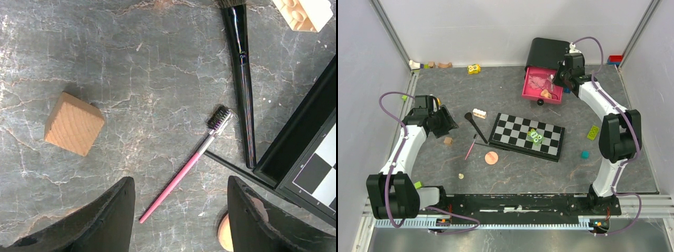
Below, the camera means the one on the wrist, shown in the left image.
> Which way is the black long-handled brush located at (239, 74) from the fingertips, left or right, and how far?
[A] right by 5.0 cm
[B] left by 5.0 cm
A
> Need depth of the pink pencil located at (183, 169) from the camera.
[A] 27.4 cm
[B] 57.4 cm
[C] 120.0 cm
A
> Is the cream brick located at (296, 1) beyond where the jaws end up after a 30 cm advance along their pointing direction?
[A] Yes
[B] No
B
